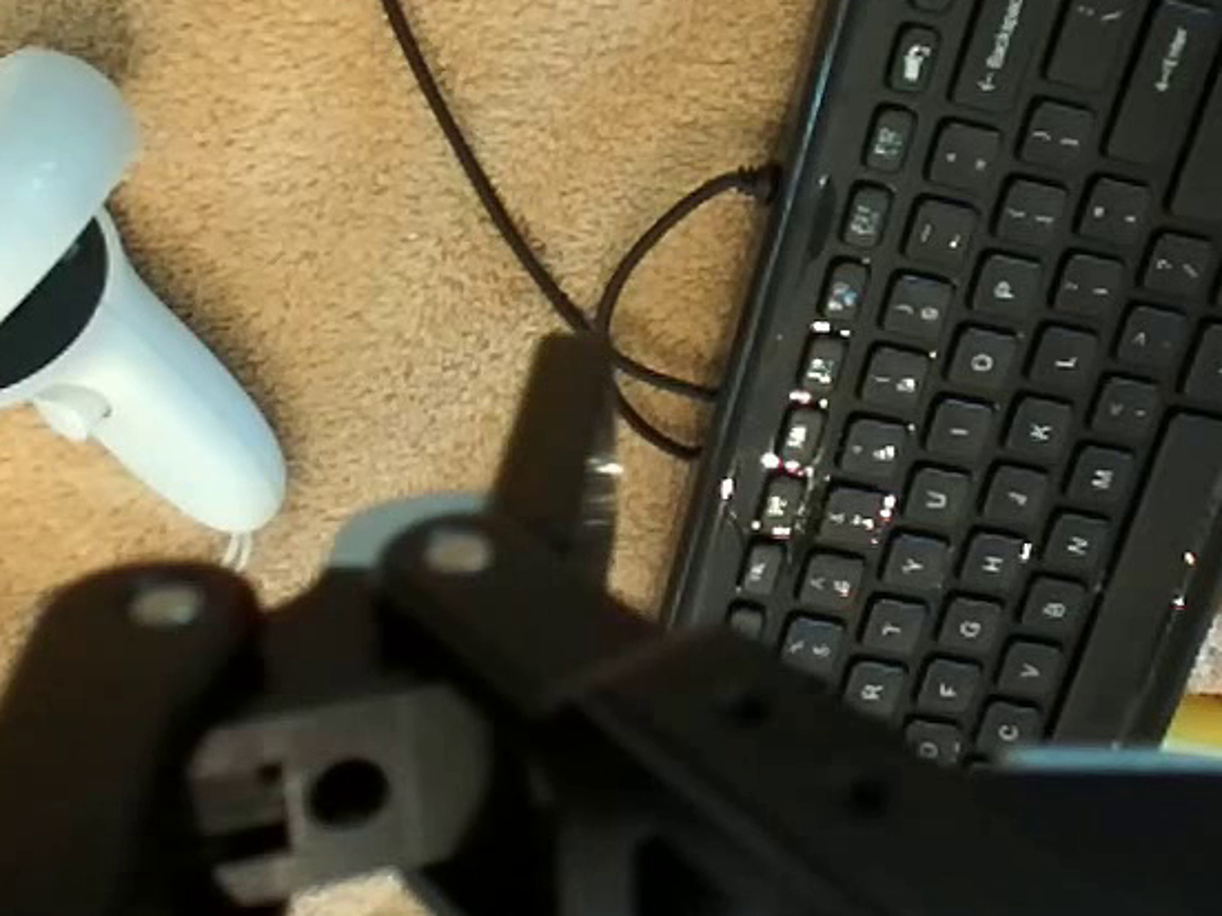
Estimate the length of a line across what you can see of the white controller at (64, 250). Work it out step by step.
Real size ≈ 7.5 cm
Edge pixels: (17, 407), (115, 87)
Apparent size = √((115 − 17)² + (407 − 87)²) = 335 px
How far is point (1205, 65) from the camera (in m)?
0.361
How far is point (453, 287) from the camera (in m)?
0.406
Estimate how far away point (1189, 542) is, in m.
0.402
